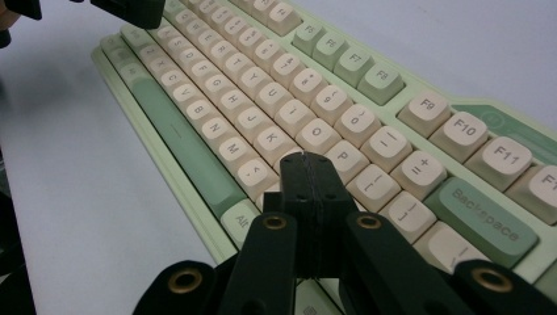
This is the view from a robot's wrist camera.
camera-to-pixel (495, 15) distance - 0.210 meters
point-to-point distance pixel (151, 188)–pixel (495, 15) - 0.274 meters
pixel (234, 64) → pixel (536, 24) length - 0.212 meters
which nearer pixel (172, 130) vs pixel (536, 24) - Pixel (172, 130)
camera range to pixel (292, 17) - 0.190 meters
